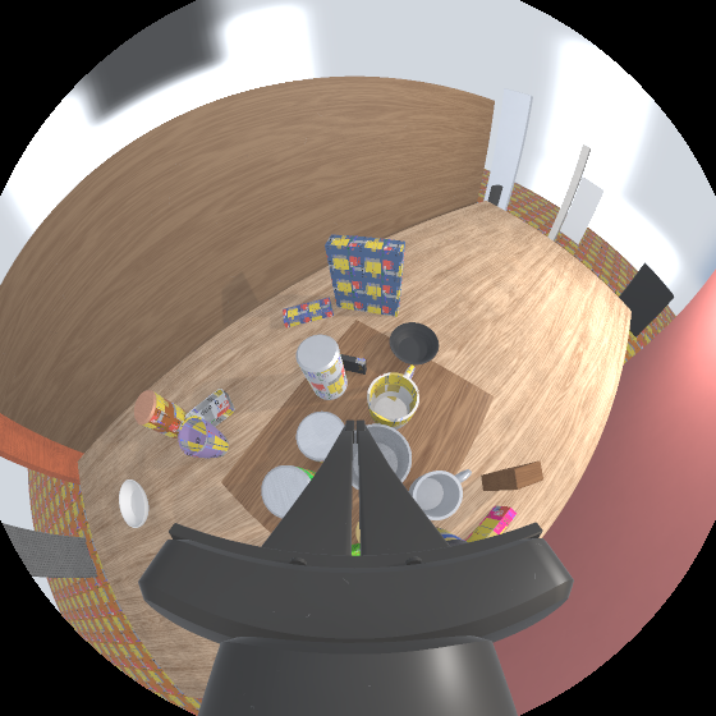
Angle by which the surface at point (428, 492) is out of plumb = 90 degrees
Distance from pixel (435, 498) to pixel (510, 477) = 13.4 cm
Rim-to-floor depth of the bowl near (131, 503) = 2.5 cm
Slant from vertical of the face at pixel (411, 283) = 90 degrees
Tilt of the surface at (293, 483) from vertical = 90 degrees
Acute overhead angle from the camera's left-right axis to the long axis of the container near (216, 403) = 38 degrees
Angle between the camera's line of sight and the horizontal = 60 degrees
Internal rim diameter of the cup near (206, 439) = 6.4 cm
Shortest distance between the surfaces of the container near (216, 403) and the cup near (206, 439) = 1.3 cm
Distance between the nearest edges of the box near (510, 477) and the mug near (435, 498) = 3.8 cm
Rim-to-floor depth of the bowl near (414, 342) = 2.4 cm
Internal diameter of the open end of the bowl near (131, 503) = 11.0 cm
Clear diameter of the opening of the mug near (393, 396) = 7.0 cm
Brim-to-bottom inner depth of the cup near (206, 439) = 8.2 cm
